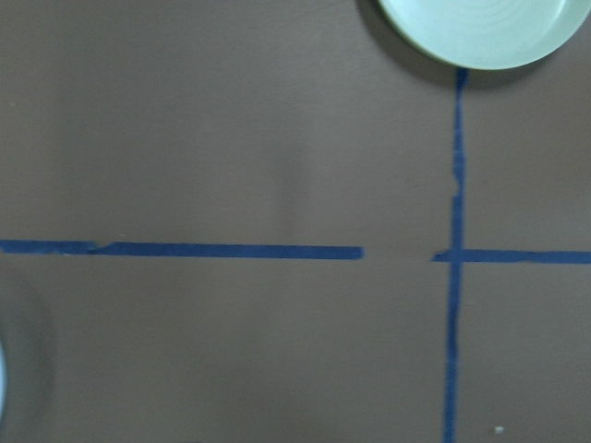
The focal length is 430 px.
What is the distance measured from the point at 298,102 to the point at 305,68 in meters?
0.027

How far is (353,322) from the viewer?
0.322 m

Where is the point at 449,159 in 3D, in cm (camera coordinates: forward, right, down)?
(33.2, 11.9, -4.7)

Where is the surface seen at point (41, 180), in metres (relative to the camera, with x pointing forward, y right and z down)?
(0.305, -0.183, -0.028)

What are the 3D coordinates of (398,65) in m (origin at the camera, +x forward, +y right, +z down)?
(0.330, 0.079, -0.120)

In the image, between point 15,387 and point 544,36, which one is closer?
point 15,387

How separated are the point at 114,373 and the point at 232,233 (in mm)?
131

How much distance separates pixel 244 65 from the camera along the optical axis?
0.321m

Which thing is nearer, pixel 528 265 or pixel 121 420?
pixel 121 420

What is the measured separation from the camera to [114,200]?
1.015 ft

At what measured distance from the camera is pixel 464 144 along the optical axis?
33.3 cm

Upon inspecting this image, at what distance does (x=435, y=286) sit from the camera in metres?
0.328

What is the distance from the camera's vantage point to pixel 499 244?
33.3 cm

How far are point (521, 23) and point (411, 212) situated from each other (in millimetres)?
175

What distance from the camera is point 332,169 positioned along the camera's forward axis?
1.063ft

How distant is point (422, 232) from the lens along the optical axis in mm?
328

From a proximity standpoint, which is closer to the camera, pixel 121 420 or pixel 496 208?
pixel 121 420

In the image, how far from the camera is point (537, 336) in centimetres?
33.2

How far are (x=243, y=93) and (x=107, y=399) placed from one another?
0.243 meters

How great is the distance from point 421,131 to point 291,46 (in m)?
0.119

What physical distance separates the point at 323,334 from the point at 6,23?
12.78 inches
